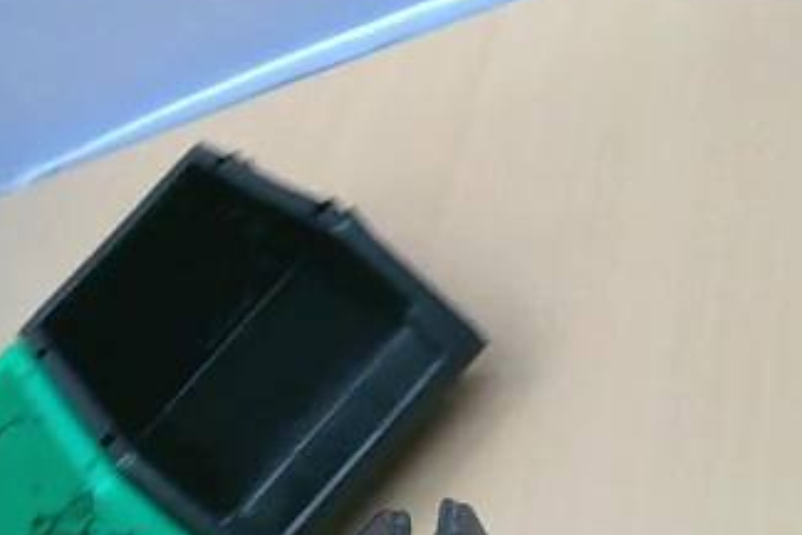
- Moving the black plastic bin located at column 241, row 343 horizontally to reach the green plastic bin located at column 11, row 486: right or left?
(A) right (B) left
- B
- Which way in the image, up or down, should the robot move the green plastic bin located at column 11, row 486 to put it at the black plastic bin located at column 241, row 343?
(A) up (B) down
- A
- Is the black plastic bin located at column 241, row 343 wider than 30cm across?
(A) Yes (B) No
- B
